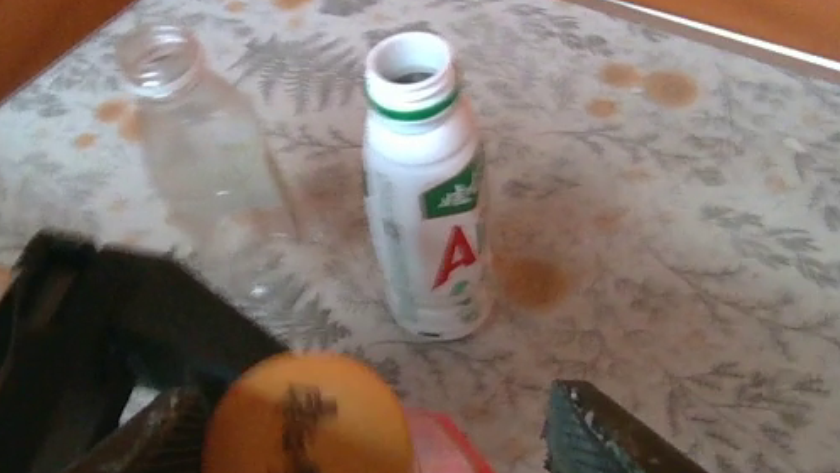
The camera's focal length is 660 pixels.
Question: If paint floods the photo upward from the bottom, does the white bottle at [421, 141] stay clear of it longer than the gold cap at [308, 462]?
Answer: Yes.

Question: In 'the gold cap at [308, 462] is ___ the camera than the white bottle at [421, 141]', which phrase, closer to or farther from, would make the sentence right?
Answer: Closer to.

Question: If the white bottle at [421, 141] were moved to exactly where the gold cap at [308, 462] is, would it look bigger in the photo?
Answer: Yes.

